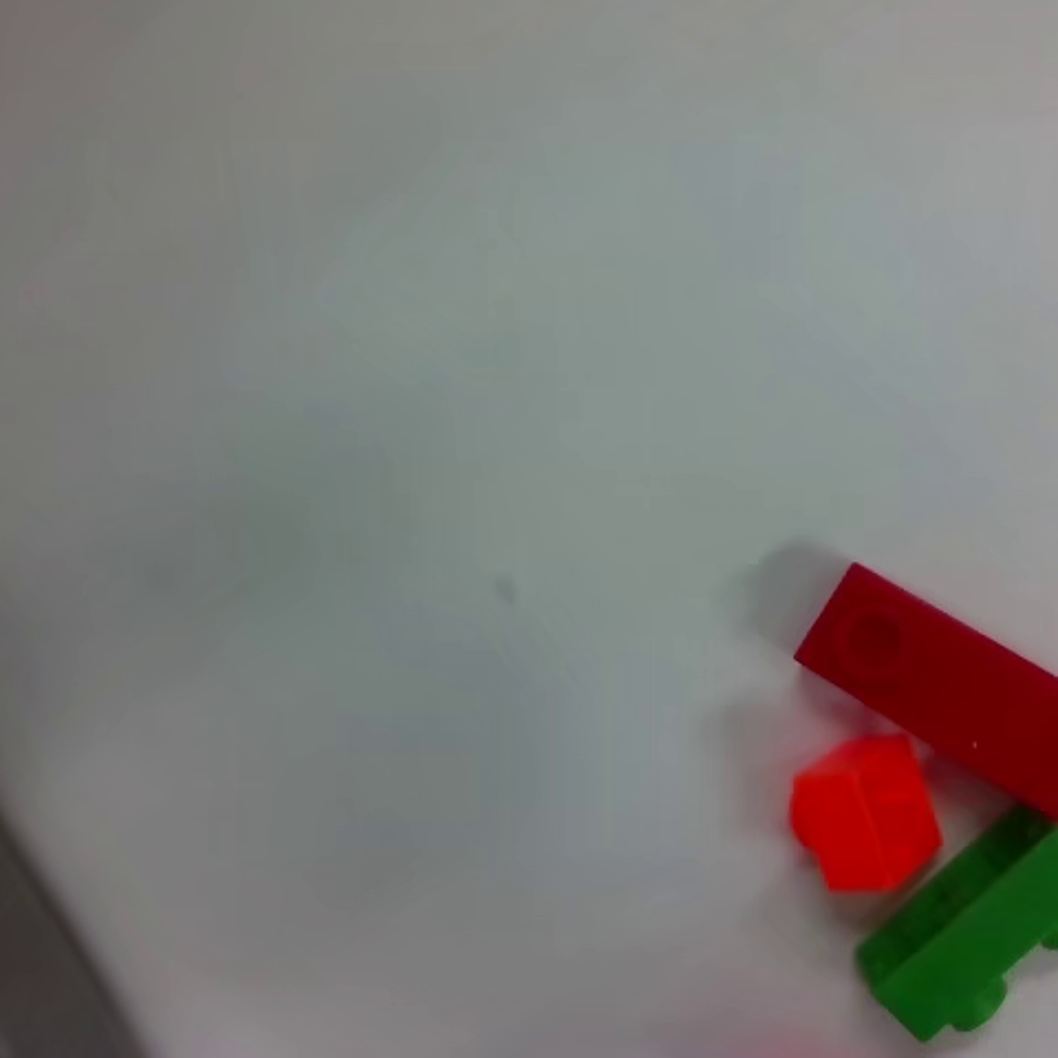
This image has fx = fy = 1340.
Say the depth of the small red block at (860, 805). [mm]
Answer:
171 millimetres.
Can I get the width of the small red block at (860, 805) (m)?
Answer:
Around 0.017 metres across.
